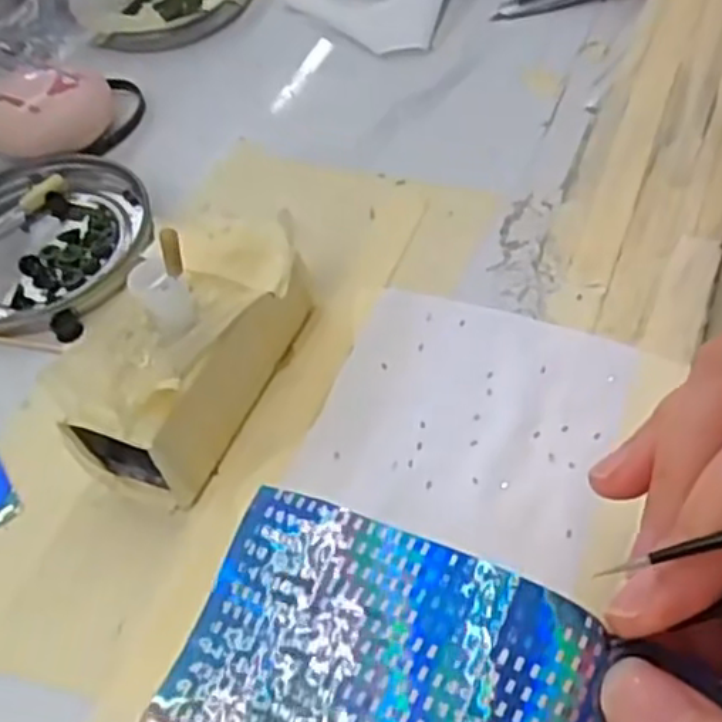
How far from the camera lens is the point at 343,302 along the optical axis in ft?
0.970

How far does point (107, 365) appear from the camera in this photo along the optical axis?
9.81 inches

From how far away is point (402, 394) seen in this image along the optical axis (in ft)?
0.870

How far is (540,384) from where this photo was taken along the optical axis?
0.843ft

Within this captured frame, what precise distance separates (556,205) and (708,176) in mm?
54

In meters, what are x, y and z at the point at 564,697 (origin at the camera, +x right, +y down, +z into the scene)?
(0.035, 0.058, 0.149)

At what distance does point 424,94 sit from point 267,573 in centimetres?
23.6

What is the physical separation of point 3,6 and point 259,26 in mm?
120

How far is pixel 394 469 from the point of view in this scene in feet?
0.821

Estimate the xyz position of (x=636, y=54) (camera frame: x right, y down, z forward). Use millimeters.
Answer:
(108, -120, 339)

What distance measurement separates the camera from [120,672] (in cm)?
23.2

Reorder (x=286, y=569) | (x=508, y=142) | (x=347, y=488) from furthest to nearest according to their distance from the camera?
(x=508, y=142) → (x=347, y=488) → (x=286, y=569)

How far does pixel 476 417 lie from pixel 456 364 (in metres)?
0.021

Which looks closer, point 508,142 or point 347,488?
point 347,488

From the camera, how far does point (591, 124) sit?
0.324 meters

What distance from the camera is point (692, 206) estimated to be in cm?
28.9

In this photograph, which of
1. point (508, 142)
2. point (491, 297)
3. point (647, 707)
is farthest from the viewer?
point (508, 142)

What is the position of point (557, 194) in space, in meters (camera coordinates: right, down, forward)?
(0.068, -0.058, 0.303)

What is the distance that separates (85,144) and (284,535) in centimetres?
23.4

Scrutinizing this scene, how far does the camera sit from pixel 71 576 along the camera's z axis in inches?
9.95

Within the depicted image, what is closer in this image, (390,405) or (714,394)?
(714,394)

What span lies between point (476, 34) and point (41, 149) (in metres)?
0.176

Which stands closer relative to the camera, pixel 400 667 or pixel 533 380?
pixel 400 667
